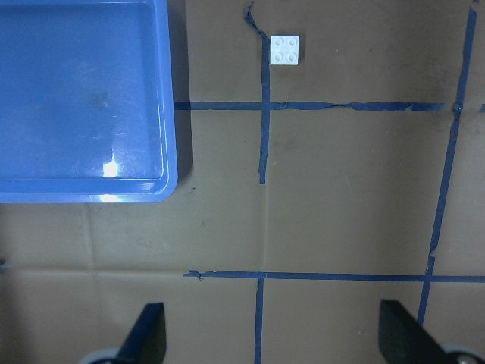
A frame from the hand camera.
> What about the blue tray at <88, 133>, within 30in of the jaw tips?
yes
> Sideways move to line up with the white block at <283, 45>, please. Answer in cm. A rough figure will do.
right: 3
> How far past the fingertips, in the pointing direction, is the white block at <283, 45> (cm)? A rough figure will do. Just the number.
27
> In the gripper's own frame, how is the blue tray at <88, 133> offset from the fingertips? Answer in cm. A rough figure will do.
left: 22, up: 9 and forward: 31
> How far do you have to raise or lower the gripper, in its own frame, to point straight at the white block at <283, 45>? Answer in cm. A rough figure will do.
up: 19
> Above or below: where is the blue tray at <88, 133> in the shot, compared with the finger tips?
above
